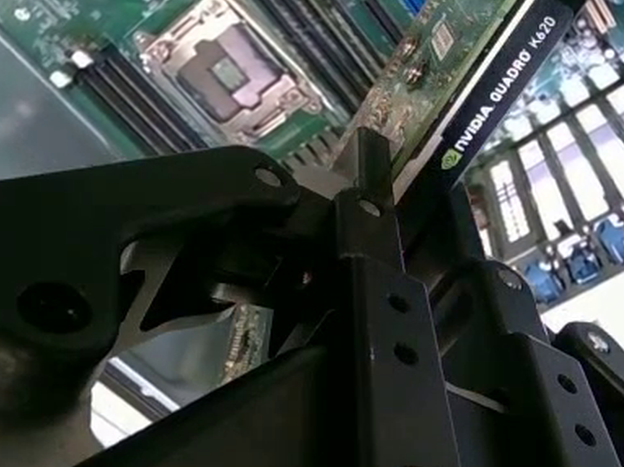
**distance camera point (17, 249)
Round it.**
roughly 8 centimeters

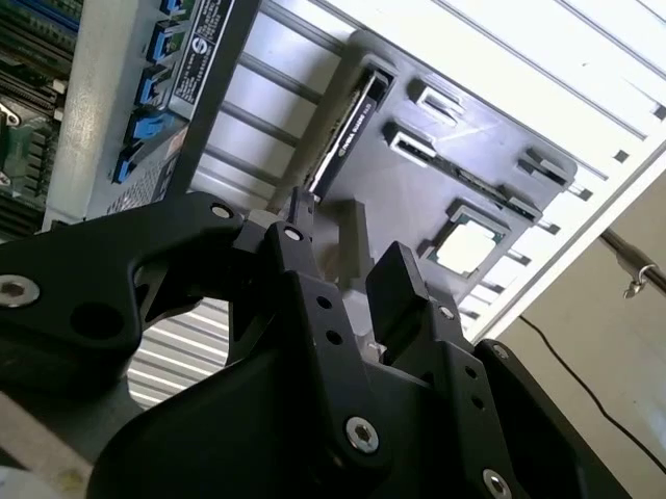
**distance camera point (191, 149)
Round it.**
roughly 32 centimeters

